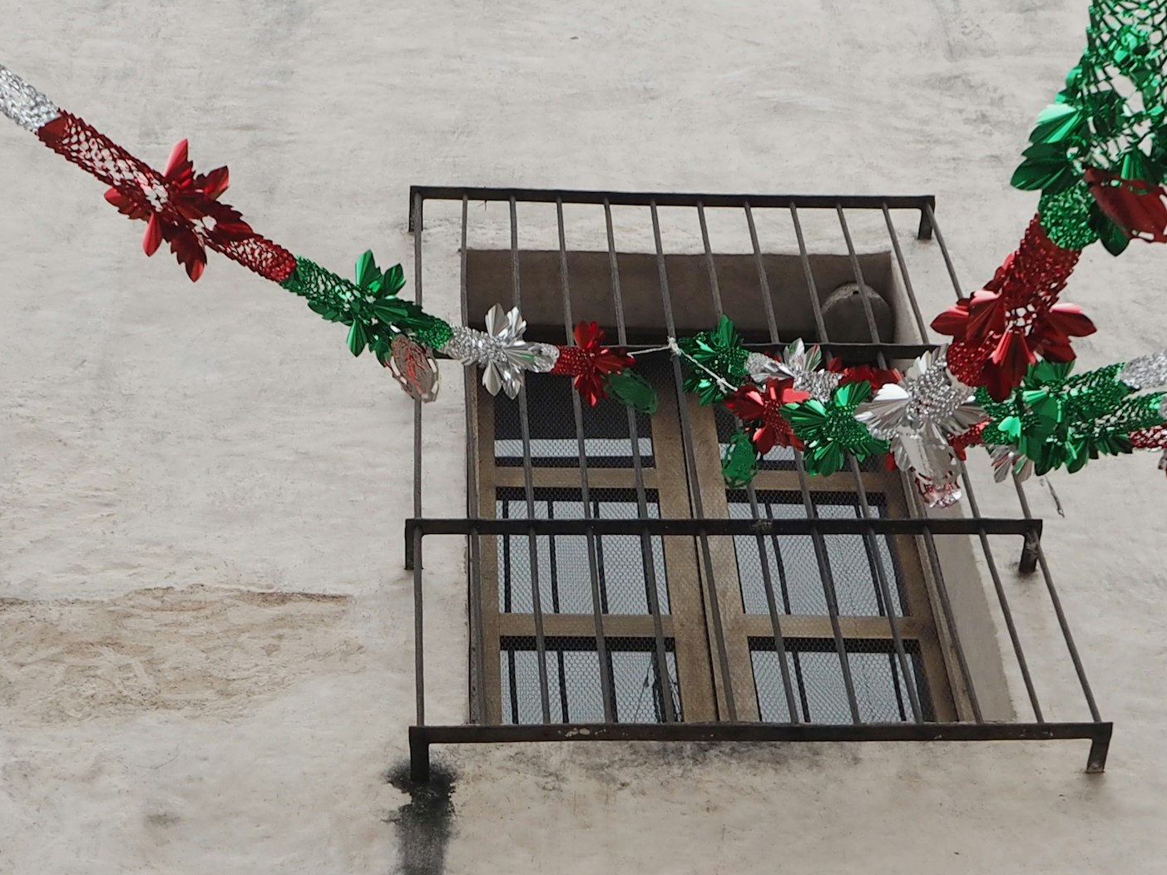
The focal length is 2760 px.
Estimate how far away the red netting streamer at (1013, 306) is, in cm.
473.4
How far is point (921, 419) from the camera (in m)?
4.930
